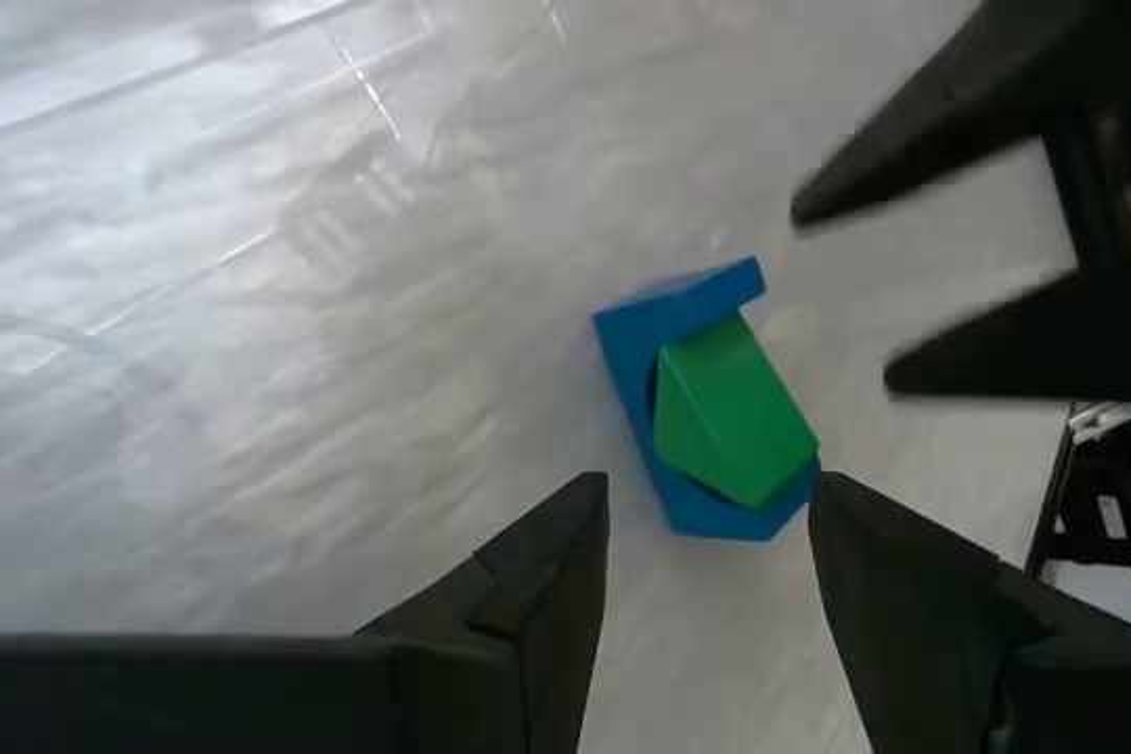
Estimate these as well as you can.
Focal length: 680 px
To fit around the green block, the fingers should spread 3.2 cm.
